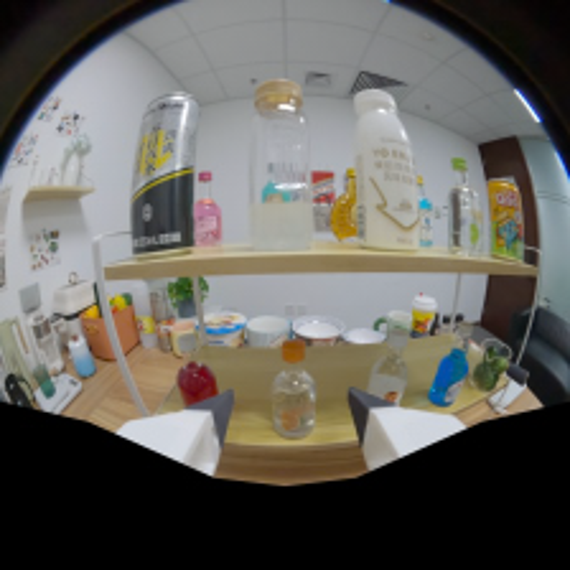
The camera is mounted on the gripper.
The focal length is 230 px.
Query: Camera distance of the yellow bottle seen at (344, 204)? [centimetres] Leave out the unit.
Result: 24.4
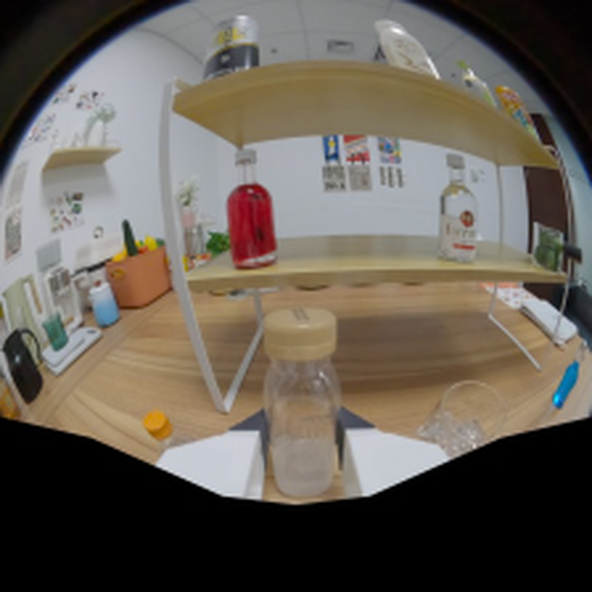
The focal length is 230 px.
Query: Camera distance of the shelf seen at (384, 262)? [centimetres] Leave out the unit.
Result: 16.9
